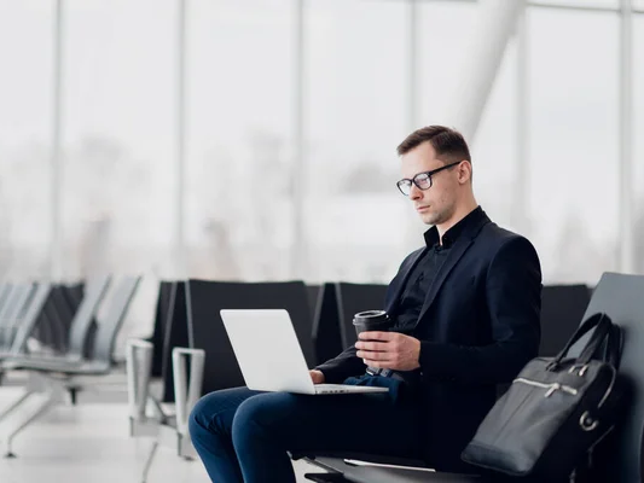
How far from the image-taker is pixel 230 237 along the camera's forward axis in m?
10.8

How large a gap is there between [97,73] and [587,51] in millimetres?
4925

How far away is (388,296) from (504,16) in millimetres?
6322

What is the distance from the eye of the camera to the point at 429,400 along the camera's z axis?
2666 millimetres

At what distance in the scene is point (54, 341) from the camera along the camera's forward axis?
28.1 feet

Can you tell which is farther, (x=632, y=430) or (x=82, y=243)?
(x=82, y=243)

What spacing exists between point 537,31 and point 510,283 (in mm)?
9305

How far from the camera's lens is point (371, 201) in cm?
1119

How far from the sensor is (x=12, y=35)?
1033cm

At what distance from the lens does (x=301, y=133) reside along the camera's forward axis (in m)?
10.9

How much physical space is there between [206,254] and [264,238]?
1.94ft

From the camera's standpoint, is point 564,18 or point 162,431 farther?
point 564,18

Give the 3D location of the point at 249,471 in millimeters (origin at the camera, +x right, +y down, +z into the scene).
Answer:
(-171, 542, 2672)

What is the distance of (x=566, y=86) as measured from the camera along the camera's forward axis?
1152 centimetres

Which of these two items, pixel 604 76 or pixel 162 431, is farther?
pixel 604 76

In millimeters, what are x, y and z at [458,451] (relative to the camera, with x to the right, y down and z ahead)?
(317, 486, 2640)

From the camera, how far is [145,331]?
35.4ft

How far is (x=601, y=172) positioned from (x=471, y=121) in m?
3.39

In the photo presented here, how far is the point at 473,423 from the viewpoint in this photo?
2638 mm

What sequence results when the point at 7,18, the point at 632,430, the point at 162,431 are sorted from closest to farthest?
the point at 632,430 < the point at 162,431 < the point at 7,18

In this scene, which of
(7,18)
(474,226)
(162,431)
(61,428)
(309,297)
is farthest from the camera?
(7,18)

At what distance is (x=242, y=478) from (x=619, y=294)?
107 cm

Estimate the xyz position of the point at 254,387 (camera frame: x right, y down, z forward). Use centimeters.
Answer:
(-17, 37, 292)
